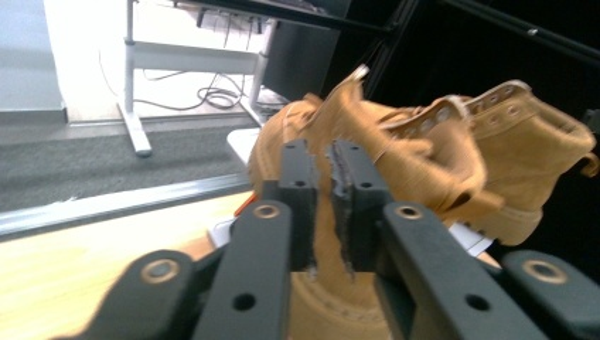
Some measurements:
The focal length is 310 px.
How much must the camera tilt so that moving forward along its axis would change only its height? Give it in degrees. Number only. 56
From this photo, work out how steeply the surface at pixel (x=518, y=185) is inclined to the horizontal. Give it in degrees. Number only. 89
